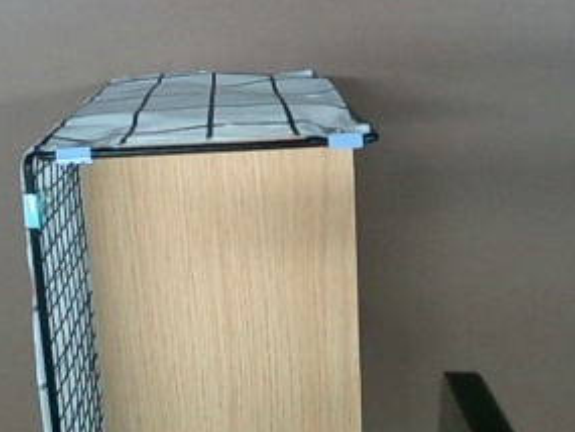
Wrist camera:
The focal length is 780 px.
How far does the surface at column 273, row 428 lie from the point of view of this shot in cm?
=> roughly 42.6 cm
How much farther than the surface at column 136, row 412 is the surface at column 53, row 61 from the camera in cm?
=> roughly 11.3 cm
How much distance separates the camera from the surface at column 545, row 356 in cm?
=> roughly 61.4 cm
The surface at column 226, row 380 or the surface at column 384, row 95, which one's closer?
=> the surface at column 226, row 380
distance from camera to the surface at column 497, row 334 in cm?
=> roughly 60.7 cm
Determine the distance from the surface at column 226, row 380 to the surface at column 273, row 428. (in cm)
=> roughly 3.7 cm
